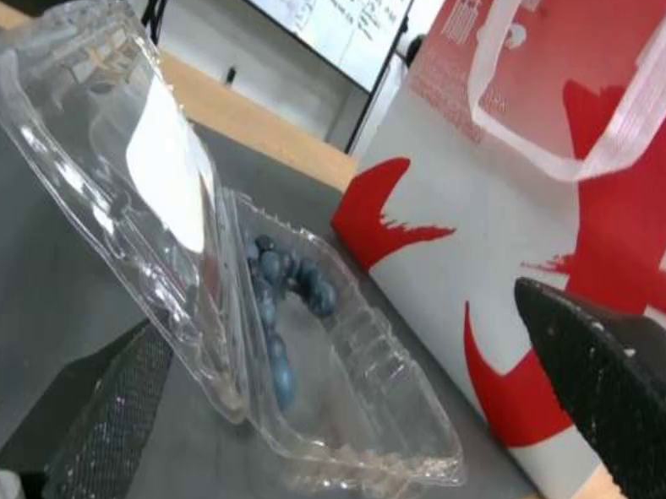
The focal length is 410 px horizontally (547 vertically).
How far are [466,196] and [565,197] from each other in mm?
73

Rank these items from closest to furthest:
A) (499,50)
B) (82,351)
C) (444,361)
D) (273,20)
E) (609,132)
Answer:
1. (82,351)
2. (609,132)
3. (499,50)
4. (444,361)
5. (273,20)

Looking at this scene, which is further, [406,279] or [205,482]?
[406,279]

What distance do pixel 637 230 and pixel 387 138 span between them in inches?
8.61

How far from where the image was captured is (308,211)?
466mm

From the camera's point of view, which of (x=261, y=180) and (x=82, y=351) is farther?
(x=261, y=180)

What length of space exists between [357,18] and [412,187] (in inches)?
105.16

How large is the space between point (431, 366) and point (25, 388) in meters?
0.303

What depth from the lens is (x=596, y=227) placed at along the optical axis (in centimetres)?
30.0

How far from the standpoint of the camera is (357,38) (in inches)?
114.02

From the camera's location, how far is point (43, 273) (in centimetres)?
18.4

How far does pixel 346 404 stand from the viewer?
0.824ft

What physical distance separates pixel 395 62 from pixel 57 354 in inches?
128.01

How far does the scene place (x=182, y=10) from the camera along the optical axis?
8.232 ft

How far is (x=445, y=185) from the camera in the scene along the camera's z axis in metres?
0.371

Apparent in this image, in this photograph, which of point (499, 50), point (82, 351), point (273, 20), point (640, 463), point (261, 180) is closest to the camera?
point (640, 463)

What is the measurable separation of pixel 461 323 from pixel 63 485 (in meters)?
0.332

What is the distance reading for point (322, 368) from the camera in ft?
0.863

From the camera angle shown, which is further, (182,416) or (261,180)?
(261,180)

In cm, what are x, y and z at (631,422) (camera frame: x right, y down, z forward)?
(5.7, 2.5, 8.1)

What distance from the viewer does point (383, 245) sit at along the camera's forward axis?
41.7 cm

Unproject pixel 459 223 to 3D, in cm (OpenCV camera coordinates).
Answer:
(10.7, -1.6, 36.0)

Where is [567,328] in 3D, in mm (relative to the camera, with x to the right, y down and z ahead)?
(55, 14, 99)
